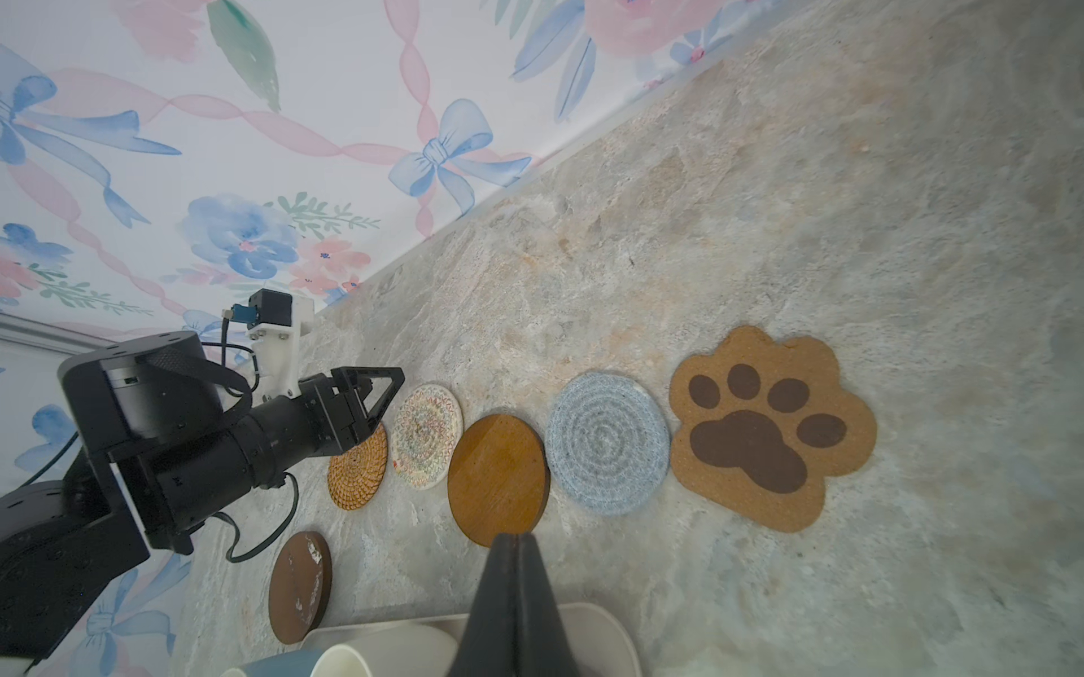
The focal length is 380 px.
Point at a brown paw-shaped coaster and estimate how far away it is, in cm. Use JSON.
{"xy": [777, 431], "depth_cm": 24.9}
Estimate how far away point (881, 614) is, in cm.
20.5
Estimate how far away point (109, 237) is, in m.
0.496
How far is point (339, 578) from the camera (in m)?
0.431
